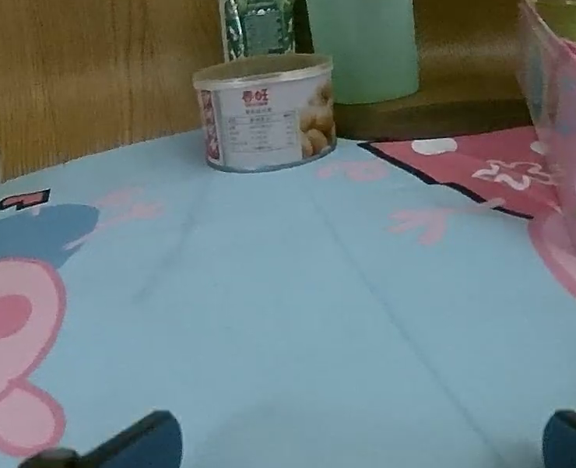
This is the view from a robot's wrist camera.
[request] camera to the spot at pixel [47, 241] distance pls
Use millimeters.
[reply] 280 mm.
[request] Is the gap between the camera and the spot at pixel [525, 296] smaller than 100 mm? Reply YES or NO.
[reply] NO.
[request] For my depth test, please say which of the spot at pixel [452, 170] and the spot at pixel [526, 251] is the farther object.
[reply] The spot at pixel [452, 170].
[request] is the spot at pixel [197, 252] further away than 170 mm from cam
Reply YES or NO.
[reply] YES.
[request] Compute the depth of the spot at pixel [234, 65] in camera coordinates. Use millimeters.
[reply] 360 mm.
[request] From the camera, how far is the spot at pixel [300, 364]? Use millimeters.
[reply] 181 mm.
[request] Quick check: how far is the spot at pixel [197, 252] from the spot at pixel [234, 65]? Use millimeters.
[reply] 159 mm.
